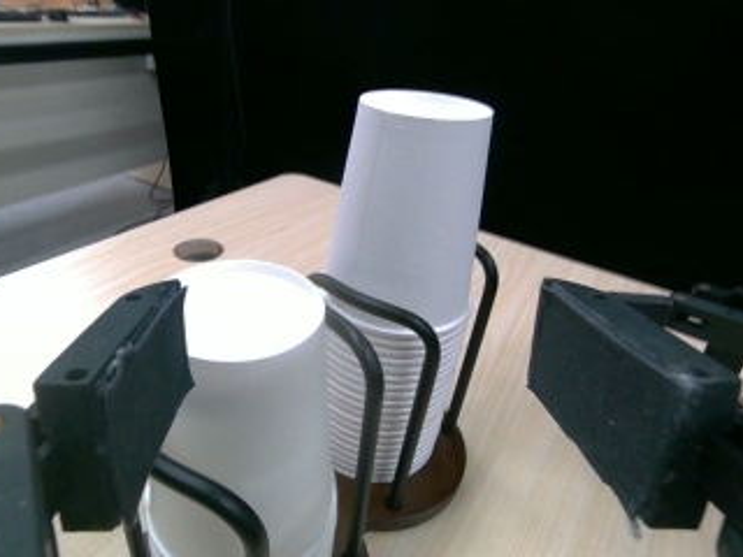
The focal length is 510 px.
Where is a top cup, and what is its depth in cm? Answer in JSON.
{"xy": [402, 249], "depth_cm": 20.2}
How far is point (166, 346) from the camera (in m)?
0.089
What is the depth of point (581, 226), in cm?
73.2
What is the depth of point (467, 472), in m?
0.290
